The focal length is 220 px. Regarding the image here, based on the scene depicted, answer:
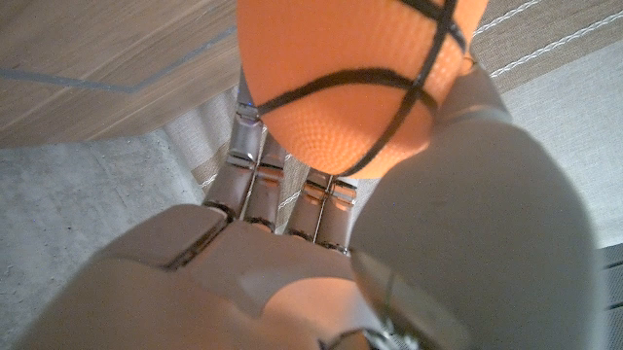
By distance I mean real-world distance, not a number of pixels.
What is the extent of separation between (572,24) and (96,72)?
95.4cm

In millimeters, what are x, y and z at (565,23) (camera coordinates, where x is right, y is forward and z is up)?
(594, 519, 350)

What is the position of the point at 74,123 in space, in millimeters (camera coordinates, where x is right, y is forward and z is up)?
(-430, 389, 97)

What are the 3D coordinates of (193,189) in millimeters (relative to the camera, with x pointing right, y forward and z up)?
(-393, 703, -19)

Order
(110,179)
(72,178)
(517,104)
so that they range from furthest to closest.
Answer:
(517,104) → (110,179) → (72,178)

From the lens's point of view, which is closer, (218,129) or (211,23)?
(211,23)

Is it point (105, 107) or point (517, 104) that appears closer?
point (105, 107)

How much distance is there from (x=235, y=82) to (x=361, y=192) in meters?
0.464

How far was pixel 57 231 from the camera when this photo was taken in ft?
1.261

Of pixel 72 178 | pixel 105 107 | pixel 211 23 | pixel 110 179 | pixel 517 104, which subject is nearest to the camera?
pixel 211 23

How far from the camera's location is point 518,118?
58.0 cm

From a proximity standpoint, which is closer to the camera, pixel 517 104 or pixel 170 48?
pixel 170 48

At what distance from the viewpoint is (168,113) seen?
0.561m

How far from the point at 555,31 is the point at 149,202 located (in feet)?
3.521

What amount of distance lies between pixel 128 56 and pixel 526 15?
81.8cm

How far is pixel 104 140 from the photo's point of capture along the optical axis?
0.510 metres

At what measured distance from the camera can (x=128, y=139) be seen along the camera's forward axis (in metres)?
0.564

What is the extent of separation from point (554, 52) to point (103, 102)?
38.30 inches

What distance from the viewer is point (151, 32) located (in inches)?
10.64

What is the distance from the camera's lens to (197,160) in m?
0.689

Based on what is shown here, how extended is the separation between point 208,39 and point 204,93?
252 mm

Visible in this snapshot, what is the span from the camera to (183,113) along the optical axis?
621 millimetres

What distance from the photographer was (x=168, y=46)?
31.0 cm
